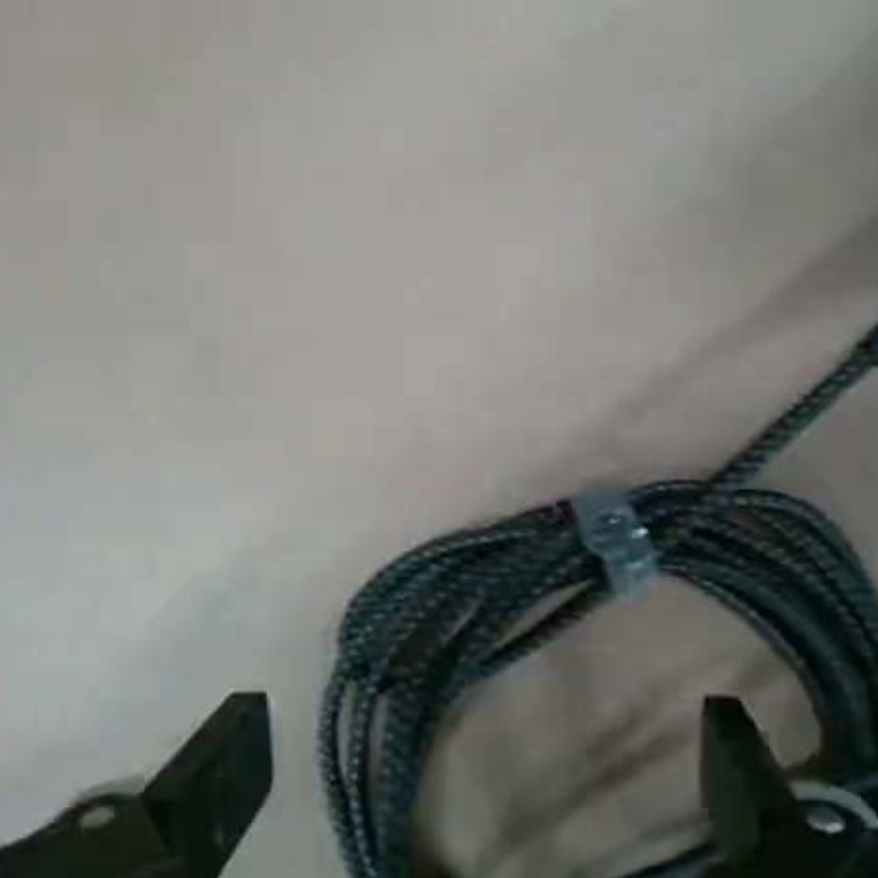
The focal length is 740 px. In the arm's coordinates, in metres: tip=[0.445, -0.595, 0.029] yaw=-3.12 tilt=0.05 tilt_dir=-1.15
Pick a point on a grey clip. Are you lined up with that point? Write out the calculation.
Grey clip: at (612, 532)
Where the gripper would land: (498, 669)
Error right in the image ≈ 0.027 m
Error up in the image ≈ 0.035 m
Image right, in the arm's axes = (cos(yaw), sin(yaw)) = (cos(-3.12), sin(-3.12)) = (-1.000, -0.022)
Image up, in the arm's axes = (-sin(yaw), cos(yaw)) = (0.022, -1.000)
Move = error right · image right + error up · image up = 0.027 · (-1.000, -0.022) + 0.035 · (0.022, -1.000) = (-0.026, -0.036) m
Target = tip + move = (0.445, -0.595) + (-0.026, -0.036) = (0.419, -0.631) m
Distance to move = √((-0.026)² + (-0.036)²) = 0.044 m
Lined up (within 0.02 m)? 0.044 ≥ 0.02, so no
